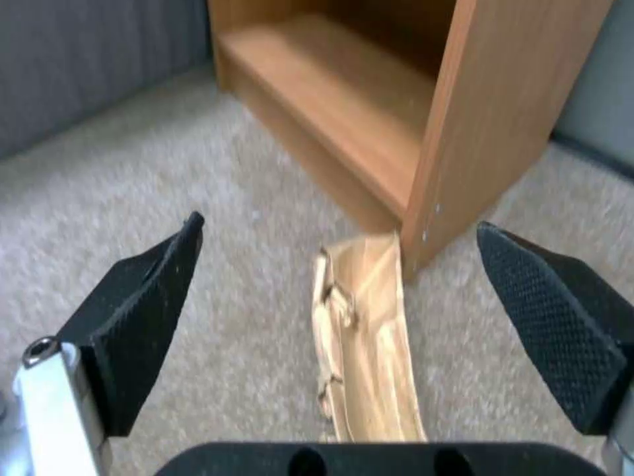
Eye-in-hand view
The z-distance from the camera to pixel (508, 139) is 33.3 cm.
Measured point to point, pixel (259, 373) and pixel (267, 210) are 14.5 cm apart.
The distance between the lens and pixel (267, 210) is 36.3 cm.
From the lens, pixel (509, 289) is about 10.4 cm away.
Of pixel (259, 373) and pixel (609, 317), the shallower in depth is pixel (609, 317).
